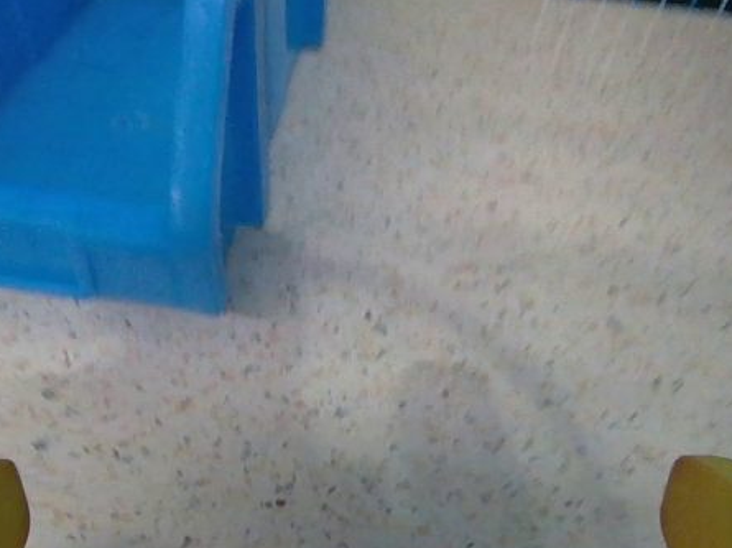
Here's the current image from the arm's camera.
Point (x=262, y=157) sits 9.1 in from the camera.
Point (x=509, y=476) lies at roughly 7.7 in from the camera.
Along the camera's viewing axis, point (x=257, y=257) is 9.6 in out.
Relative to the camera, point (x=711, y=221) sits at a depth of 10.9 in.
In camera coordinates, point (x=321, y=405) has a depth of 8.1 in.
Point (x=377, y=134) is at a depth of 11.7 in.
